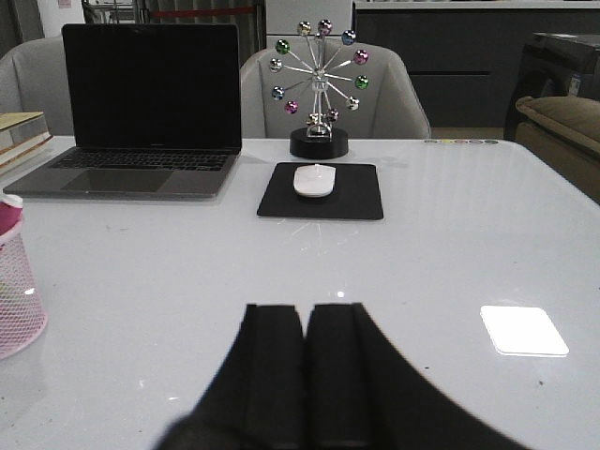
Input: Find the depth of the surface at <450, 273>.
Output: approximately 46.7 cm
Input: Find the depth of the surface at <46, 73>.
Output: approximately 116.8 cm
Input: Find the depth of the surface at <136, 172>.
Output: approximately 70.6 cm
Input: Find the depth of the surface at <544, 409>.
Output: approximately 31.6 cm
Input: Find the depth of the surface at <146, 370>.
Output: approximately 35.1 cm
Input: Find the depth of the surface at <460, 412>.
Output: approximately 7.9 cm
